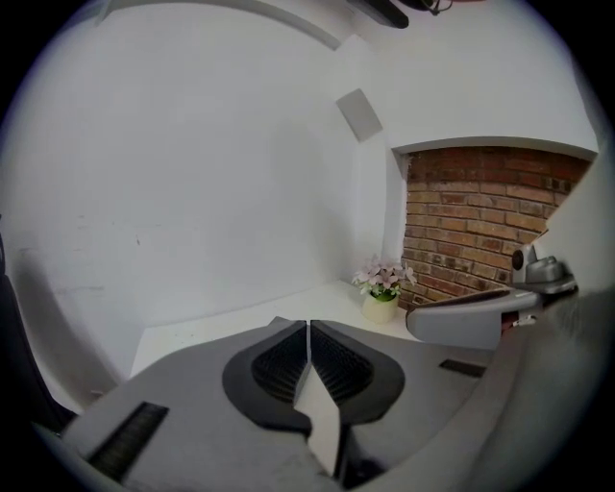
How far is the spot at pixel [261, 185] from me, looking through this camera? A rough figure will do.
44 centimeters
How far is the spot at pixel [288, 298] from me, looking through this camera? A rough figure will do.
55 centimeters
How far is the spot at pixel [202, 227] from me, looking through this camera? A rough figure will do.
36 centimeters
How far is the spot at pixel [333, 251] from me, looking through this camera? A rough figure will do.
68 centimeters
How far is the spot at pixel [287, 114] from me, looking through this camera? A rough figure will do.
44 centimeters
